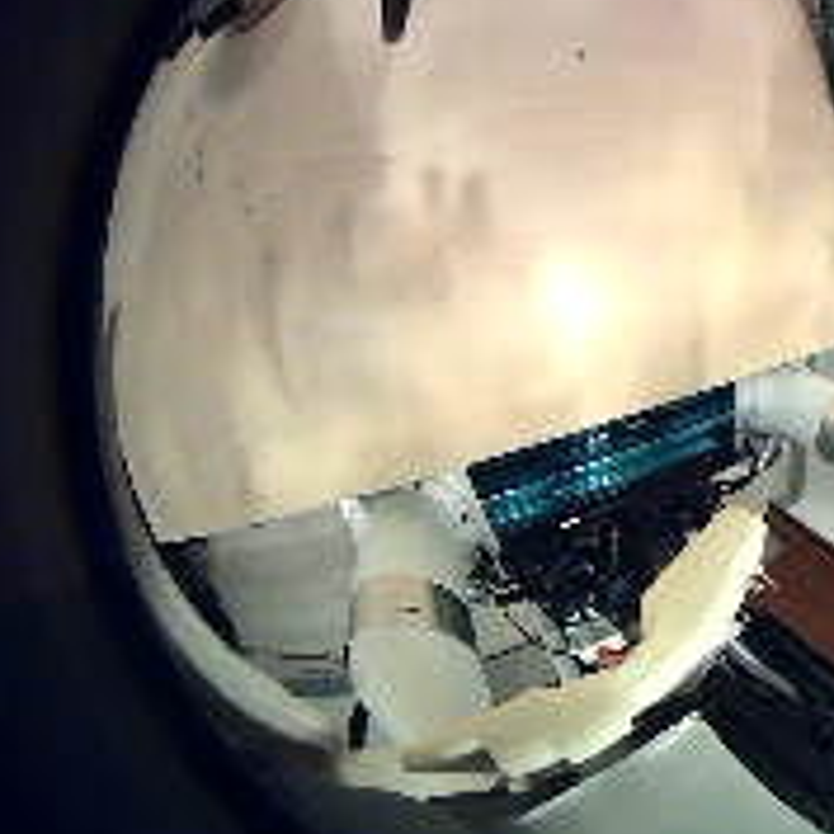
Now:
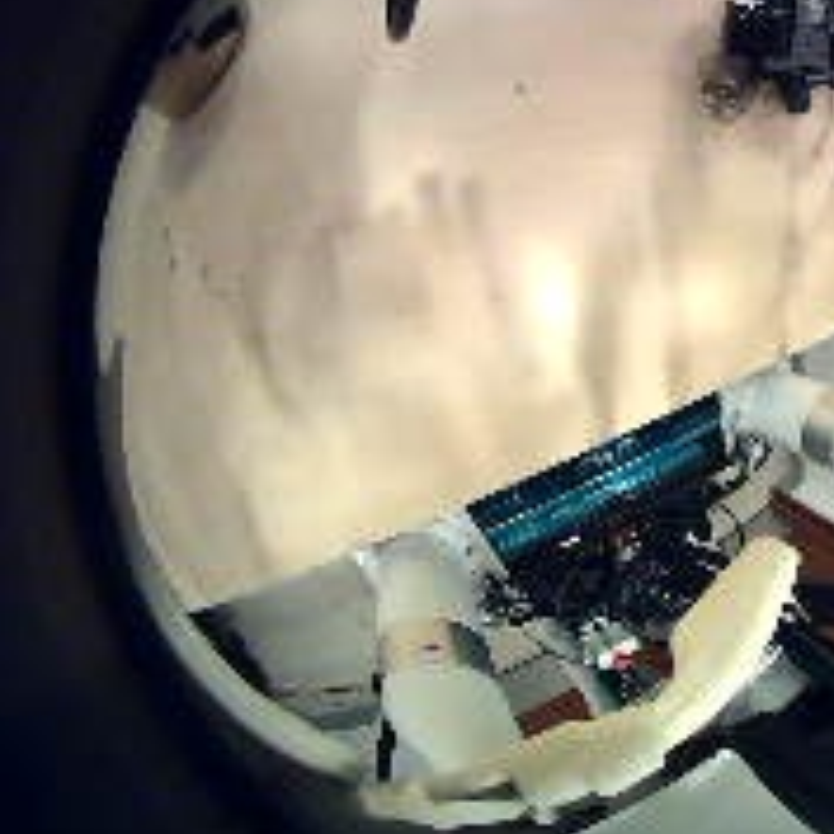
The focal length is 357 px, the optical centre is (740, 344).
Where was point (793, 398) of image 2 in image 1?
[812, 396]
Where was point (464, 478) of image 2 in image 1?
[465, 439]
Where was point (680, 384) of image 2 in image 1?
[698, 370]
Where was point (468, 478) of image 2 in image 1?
[470, 439]
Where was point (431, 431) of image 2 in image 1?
[437, 386]
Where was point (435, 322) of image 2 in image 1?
[456, 274]
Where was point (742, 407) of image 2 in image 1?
[757, 402]
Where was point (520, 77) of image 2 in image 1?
[569, 45]
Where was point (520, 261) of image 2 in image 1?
[550, 223]
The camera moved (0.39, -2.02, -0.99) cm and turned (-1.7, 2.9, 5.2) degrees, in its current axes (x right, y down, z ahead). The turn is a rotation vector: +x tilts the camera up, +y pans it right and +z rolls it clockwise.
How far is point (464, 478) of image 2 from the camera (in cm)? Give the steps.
Match in image 1: (465, 439)
Lens distortion: too large to triangulate
Depth by eye ≈ 23.3 cm
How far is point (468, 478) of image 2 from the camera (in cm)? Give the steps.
Match in image 1: (470, 439)
Lens distortion: too large to triangulate
Depth by eye ≈ 23.6 cm
